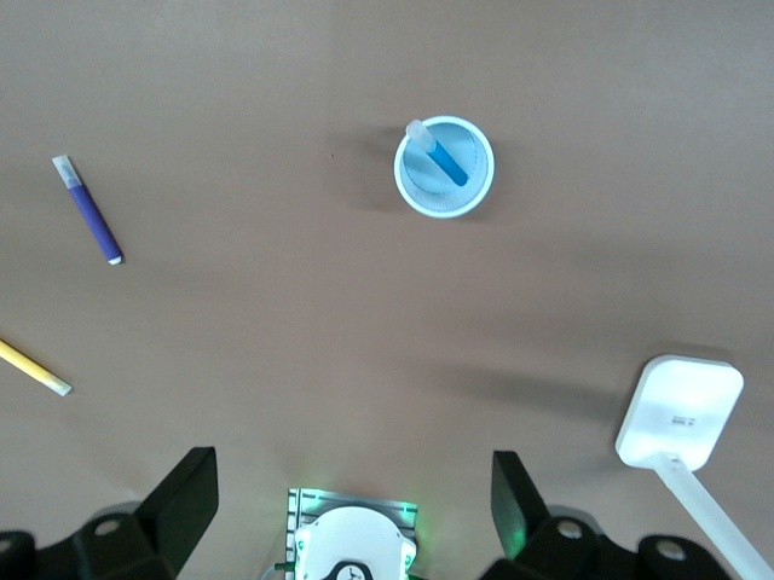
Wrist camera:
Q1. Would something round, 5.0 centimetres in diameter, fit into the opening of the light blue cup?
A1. Yes

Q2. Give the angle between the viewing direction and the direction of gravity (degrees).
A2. 22

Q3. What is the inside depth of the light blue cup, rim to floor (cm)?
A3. 9.3

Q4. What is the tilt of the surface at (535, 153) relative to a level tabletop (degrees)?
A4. 0

